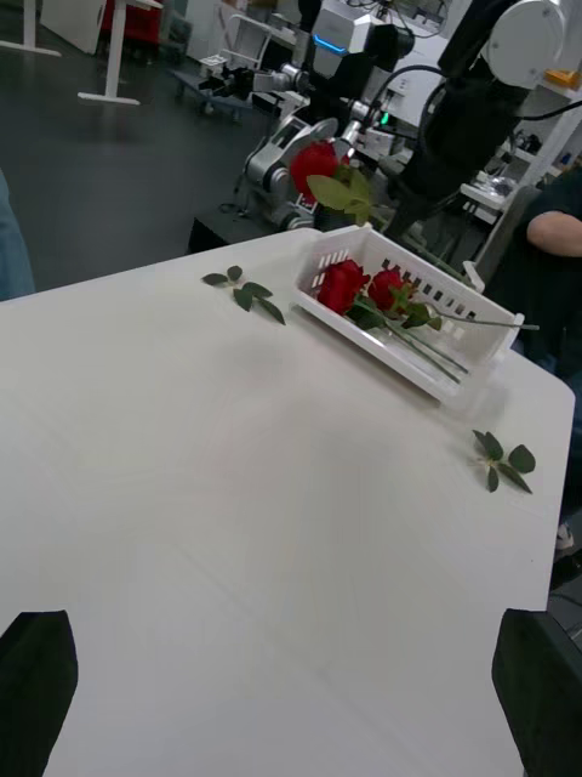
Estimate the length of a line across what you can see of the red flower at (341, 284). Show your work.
True size ≈ 6.3 cm
Endpoints: (326, 274), (356, 294)
Size in pixels = √((356 - 326)² + (294 - 274)²) = 36 px
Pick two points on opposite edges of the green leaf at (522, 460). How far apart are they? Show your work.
True size ≈ 4.2 cm
Endpoints: (513, 451), (533, 470)
Size in pixels = √((533 - 513)² + (470 - 451)²) = 28 px
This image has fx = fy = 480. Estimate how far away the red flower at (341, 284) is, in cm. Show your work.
Distance = focal length · true size / size in pixels = 480 · 6.3 / 36 = 84.0 cm
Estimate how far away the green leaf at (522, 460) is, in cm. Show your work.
Distance = focal length · true size / size in pixels = 480 · 4.2 / 28 = 72.0 cm
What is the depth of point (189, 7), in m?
5.333
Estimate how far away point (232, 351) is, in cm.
68.2
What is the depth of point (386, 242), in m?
0.945
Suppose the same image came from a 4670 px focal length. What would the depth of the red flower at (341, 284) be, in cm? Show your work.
Distance = focal length · true size / size in pixels = 4670 · 6.3 / 36 = 817.2 cm
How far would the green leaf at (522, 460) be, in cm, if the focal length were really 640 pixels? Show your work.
Distance = focal length · true size / size in pixels = 640 · 4.2 / 28 = 96.0 cm
